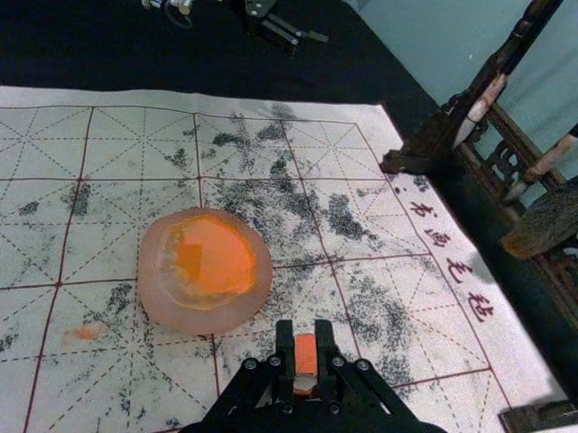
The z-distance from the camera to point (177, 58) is 45.5 cm.
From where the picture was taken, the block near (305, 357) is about 15.2 cm away.
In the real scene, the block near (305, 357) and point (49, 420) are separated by 14.8 cm, point to point.
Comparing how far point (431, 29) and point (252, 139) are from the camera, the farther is point (431, 29).
